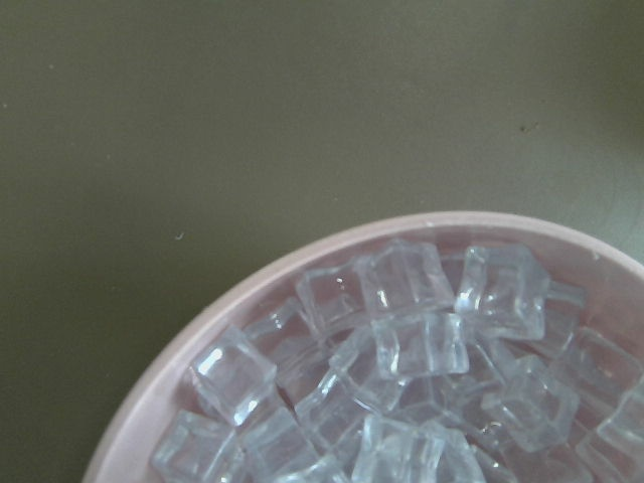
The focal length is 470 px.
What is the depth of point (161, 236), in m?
0.204
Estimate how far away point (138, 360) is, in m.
0.206
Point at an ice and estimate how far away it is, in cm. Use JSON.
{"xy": [233, 377], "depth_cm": 15.8}
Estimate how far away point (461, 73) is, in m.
0.220
